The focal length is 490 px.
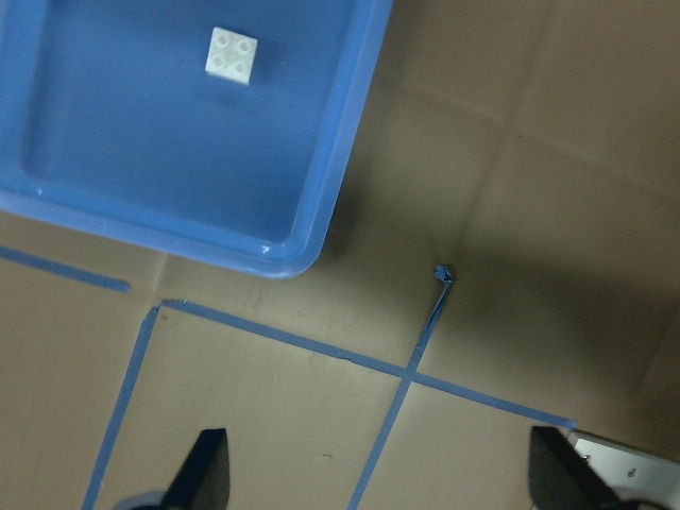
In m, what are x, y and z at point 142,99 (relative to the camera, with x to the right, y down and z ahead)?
(-0.158, -0.122, 0.386)

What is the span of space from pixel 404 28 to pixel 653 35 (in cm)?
22.9

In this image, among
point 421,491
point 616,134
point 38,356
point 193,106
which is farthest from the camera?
point 421,491

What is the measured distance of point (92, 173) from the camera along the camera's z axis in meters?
0.391

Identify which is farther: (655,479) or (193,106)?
(655,479)

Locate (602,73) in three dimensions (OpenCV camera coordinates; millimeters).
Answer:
(230, -161, 437)

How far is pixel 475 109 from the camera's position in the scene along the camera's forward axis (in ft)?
1.402

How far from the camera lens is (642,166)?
1.517 feet

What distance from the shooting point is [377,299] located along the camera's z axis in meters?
0.455

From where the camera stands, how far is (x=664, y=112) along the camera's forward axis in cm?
45.3

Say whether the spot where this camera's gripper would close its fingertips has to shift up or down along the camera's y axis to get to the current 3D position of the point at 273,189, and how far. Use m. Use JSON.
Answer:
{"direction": "up", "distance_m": 0.113}

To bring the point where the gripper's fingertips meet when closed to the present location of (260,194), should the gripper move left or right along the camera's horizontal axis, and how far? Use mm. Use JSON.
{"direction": "left", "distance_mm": 83}

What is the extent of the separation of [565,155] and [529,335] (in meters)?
0.176

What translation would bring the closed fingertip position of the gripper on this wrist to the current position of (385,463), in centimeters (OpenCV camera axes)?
(2.9, 15.3, 33.6)

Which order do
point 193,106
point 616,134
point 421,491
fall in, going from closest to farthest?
point 193,106, point 616,134, point 421,491

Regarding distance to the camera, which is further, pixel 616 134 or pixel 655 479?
pixel 655 479

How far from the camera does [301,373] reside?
46.1 centimetres

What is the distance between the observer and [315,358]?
1.506ft

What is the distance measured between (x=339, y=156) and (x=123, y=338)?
24.5 centimetres

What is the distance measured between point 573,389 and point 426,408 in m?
0.157

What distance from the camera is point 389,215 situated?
438mm

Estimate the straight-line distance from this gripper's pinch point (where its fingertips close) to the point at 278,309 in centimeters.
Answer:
29.2

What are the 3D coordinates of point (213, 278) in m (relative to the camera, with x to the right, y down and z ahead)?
(-0.115, 0.022, 0.429)

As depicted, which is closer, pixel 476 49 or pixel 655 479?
pixel 476 49

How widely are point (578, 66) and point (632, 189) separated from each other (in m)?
0.129

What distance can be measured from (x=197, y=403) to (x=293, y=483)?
0.424 feet

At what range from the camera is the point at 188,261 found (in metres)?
0.422
